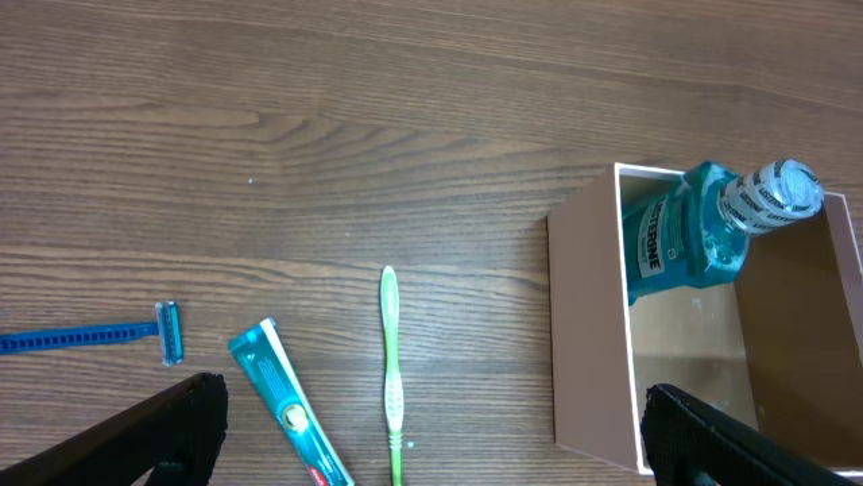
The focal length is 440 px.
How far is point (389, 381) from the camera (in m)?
0.31
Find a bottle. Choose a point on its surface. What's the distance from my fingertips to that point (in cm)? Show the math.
Where the fingertips would meet: pixel (428, 399), depth ≈ 9.5 cm
Bottle: pixel (691, 230), depth ≈ 25.4 cm
Ahead = object depth − fingertip depth = 25.4 − 9.5 = 15.9 cm
Right of the fingertips ≈ 15.2 cm
Down from the fingertips ≈ -4.2 cm
Distance = √(ahead² + right² + down²) = √(15.9² + 15.2² + (-4.2)²) = 22.4 cm
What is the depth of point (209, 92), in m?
0.36
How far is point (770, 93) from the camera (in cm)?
47.8
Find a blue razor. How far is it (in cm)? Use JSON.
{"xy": [109, 332], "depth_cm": 29.2}
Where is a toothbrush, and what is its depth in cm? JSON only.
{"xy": [394, 396], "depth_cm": 30.8}
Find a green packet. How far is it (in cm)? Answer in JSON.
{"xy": [256, 348], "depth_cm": 30.1}
